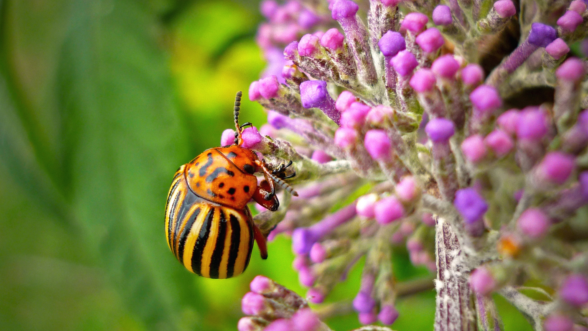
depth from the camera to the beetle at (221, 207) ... 0.044 m
